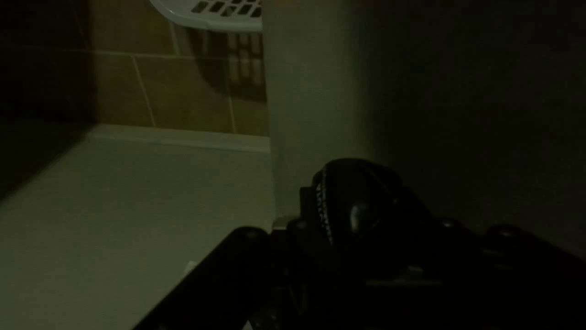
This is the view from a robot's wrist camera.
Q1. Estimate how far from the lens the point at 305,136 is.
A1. It's 7.0 inches away.

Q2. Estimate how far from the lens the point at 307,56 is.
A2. It's 6.0 inches away.

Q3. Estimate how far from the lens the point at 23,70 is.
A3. It's 41.6 inches away.

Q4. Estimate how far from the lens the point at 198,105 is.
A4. It's 39.9 inches away.

